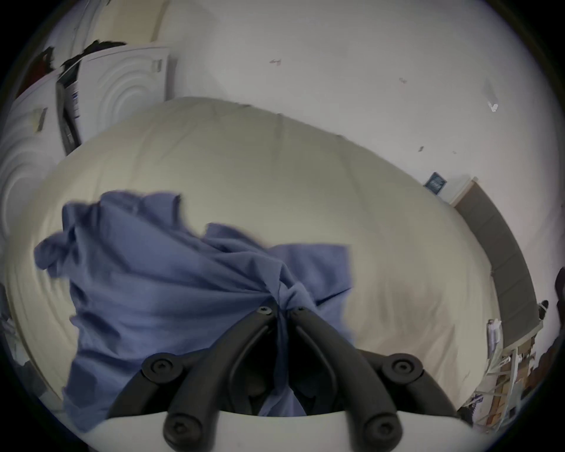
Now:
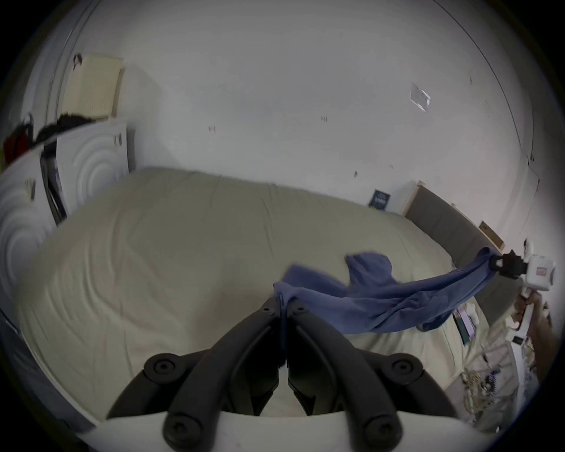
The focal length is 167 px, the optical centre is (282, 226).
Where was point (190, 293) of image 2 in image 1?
[271, 250]
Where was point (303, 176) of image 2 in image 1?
[369, 136]
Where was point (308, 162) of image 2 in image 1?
[378, 121]
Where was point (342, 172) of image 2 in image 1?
[409, 143]
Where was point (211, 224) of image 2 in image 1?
[285, 156]
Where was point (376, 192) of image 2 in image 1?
[434, 174]
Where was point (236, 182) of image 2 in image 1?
[300, 123]
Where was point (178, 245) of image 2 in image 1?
[242, 173]
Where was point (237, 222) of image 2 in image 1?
[317, 162]
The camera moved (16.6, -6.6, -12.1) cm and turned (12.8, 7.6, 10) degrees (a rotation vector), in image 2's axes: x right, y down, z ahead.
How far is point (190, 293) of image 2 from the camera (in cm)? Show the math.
Same point in image 1: (271, 250)
Lens distortion: too large to triangulate
Depth ≈ 30.6 cm
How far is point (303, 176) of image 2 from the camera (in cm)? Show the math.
Same point in image 1: (369, 136)
Lens distortion: too large to triangulate
Depth ≈ 105.8 cm
